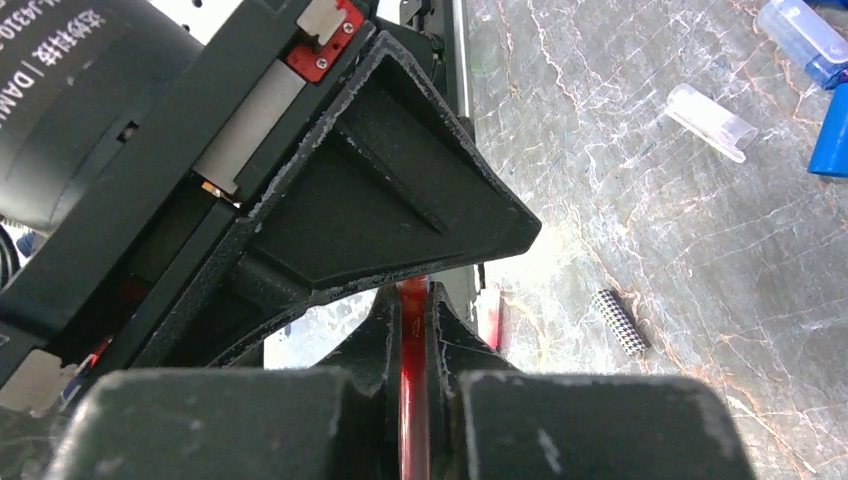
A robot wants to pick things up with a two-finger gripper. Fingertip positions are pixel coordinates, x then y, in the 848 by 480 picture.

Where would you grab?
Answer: [[681, 158], [746, 82]]

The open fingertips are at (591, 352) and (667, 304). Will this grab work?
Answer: Yes

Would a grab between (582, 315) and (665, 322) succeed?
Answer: No

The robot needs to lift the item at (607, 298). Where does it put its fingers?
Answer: [[587, 337], [657, 296]]

